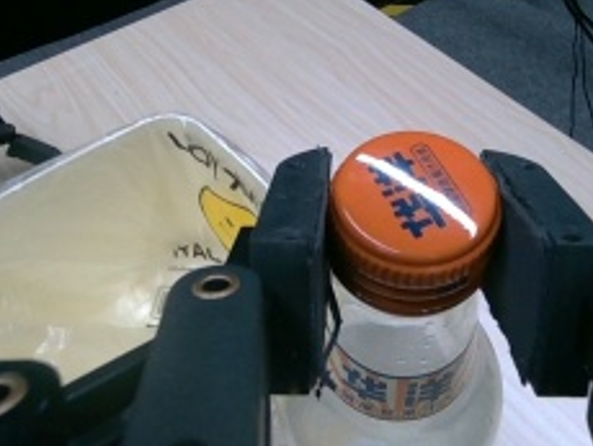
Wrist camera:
Operator: If you pan a magnifier upward starting at the photo's bottom edge, which of the orange cap at (416, 215) or the bottle at (421, 308) does it pass over first?
Robot: the bottle
Operator: If the bottle at (421, 308) were dragged vertically to the bottom of the photo, would the bottom-left quarter contain it?
Robot: no
Operator: With col = 1 - int(2 * x / width), which index would the bottle at (421, 308) get, column 0 or column 1?
Robot: column 0
